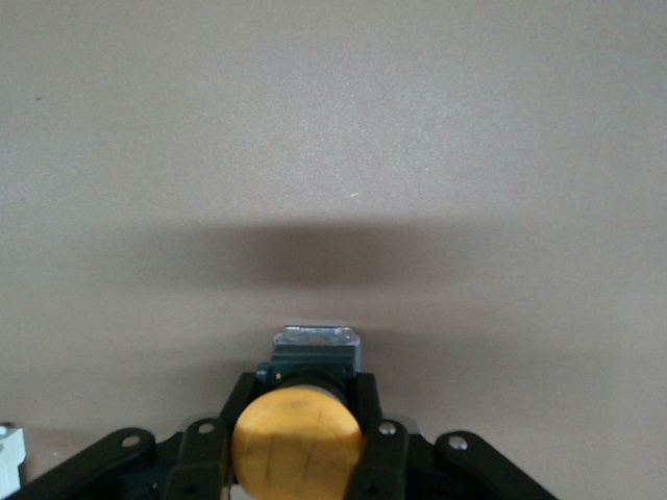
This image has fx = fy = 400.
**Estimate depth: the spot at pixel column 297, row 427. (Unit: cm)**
Roughly 11.3 cm

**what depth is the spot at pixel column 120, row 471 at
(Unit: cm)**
Roughly 9.9 cm

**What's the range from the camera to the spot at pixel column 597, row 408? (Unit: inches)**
Roughly 7.5 in

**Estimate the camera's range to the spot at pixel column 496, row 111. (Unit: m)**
Roughly 0.175 m

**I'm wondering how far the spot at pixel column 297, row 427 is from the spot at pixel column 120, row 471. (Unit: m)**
Roughly 0.045 m

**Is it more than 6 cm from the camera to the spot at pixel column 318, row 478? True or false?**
True

